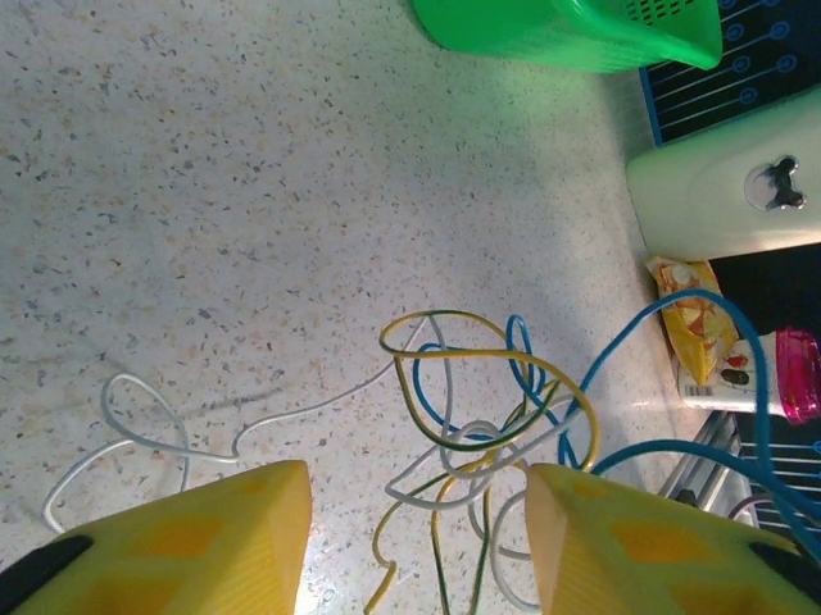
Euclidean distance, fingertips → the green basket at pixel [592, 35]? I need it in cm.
Roughly 25.4 cm
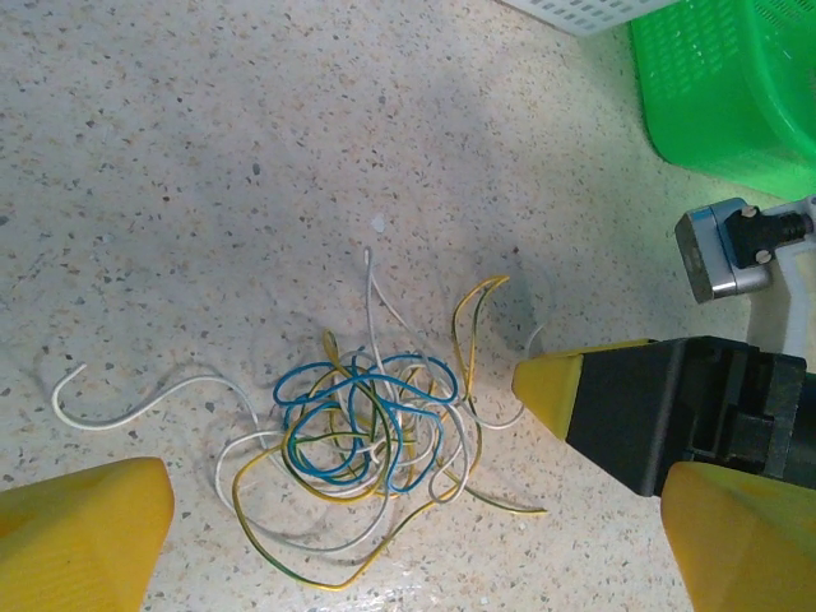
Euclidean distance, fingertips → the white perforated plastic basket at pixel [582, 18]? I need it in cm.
Roughly 35.2 cm
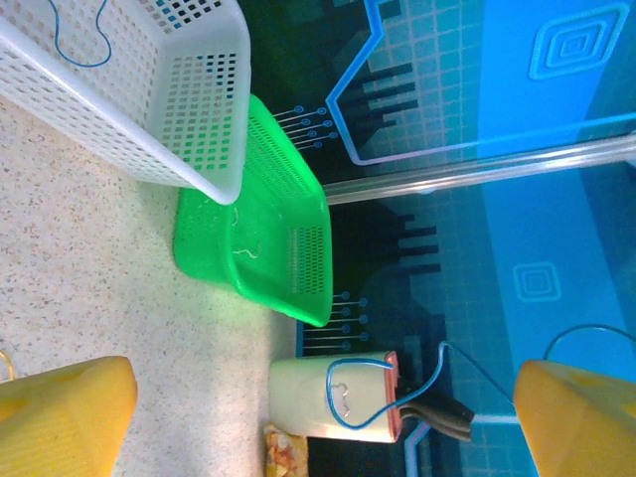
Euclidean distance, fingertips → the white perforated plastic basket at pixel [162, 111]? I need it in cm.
Roughly 43.1 cm
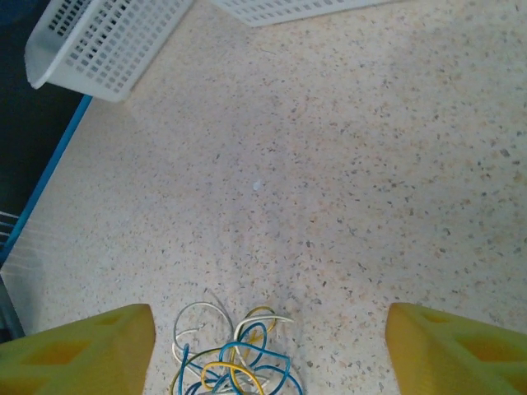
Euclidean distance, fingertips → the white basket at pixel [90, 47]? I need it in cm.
Roughly 43.6 cm
